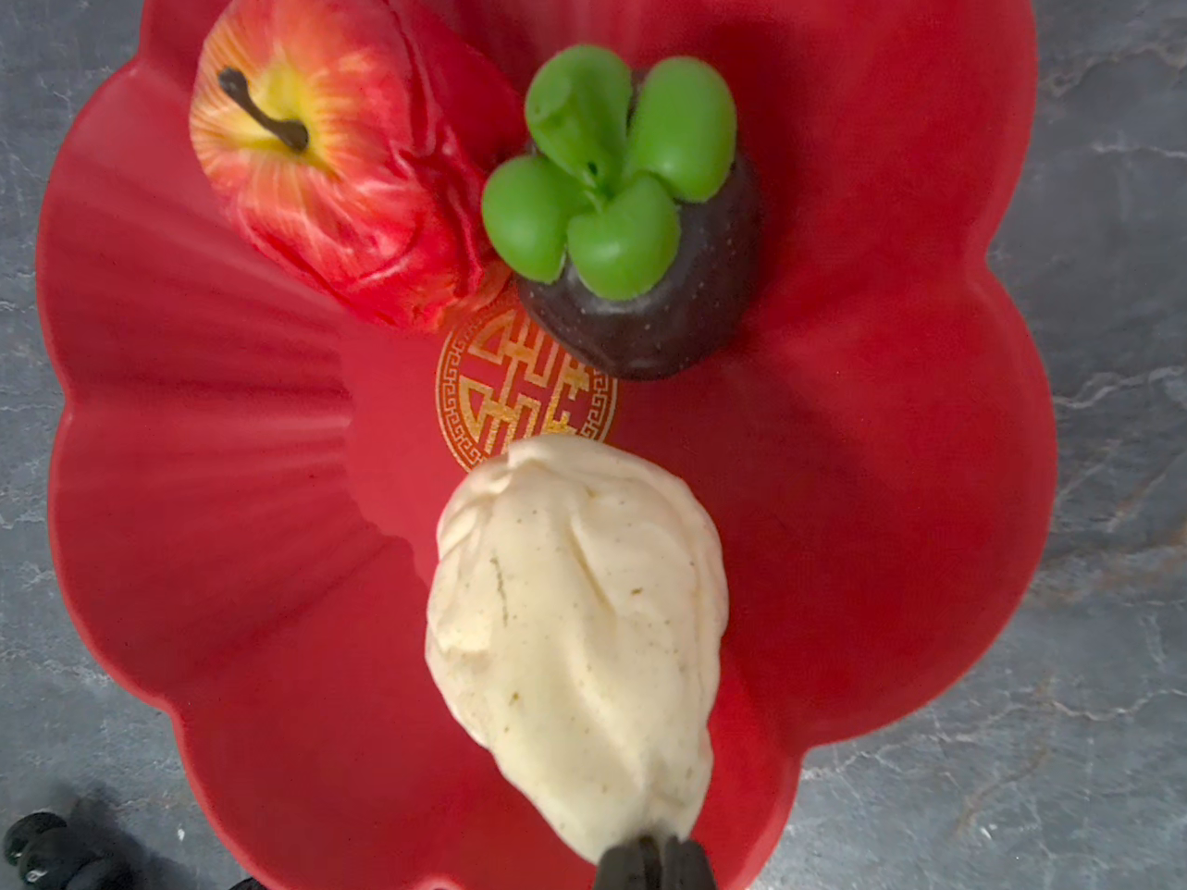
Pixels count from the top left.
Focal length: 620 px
Taking the mangosteen at (624, 256) as the fixed target, in which direction, right or left, must the red flower-shaped fruit bowl at (183, 451) travel within the frame?
Answer: right
To be placed on the mangosteen at (624, 256), does the red flower-shaped fruit bowl at (183, 451) have to go down or up in the frame?
Answer: up
Pick the cream wrinkled fruit at (578, 622) as your reference: is the red flower-shaped fruit bowl at (183, 451) to the left or to the right in the frame?
Answer: left
